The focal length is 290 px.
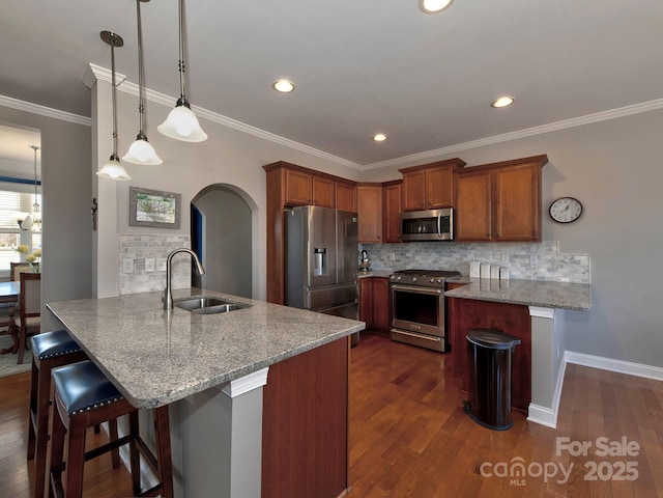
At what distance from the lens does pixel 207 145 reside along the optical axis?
9.67ft

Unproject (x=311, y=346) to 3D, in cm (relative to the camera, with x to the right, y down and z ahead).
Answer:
(-8, 38, 115)

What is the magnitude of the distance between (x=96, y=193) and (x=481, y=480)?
3.21 meters

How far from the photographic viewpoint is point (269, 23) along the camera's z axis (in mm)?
1782

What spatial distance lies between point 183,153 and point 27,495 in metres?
2.51

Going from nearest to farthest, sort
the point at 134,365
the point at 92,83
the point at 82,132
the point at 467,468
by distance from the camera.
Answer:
the point at 134,365, the point at 467,468, the point at 92,83, the point at 82,132

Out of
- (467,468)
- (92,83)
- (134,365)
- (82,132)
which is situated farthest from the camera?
(82,132)

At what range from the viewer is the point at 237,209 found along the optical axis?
16.2 ft

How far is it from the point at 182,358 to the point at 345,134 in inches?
125

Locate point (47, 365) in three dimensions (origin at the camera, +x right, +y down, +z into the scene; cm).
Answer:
(-156, 64, 161)

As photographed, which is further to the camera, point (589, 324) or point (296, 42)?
point (589, 324)

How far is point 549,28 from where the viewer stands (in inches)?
71.4

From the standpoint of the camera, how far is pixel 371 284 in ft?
13.9

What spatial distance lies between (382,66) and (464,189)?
1938 millimetres

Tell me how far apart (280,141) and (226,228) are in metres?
1.91

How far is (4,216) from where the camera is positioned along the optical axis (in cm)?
502

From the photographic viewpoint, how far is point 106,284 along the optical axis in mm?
2281

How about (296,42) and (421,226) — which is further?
(421,226)

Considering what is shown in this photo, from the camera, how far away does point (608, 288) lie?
2.98 metres

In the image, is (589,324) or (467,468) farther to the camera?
(589,324)

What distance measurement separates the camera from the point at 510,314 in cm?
230

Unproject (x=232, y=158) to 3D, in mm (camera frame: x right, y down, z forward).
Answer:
(-1067, -977, 3172)

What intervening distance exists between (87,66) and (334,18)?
1894 millimetres
